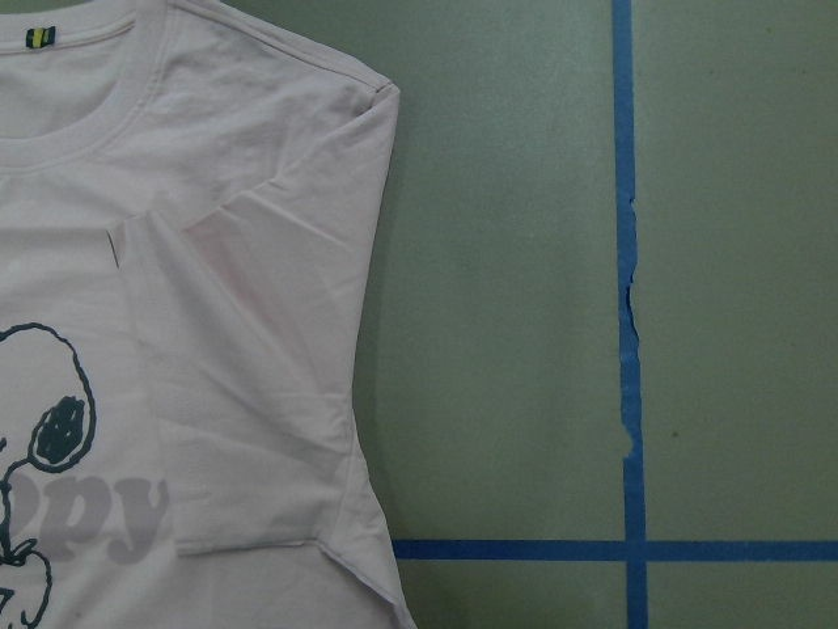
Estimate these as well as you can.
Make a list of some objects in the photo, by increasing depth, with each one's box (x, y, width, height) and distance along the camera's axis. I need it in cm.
1. blue tape: [647, 541, 191, 21], 29.7 cm
2. blue tape: [611, 0, 37, 629], 30.0 cm
3. blue tape: [393, 540, 234, 22], 30.4 cm
4. white t-shirt: [0, 0, 415, 629], 32.6 cm

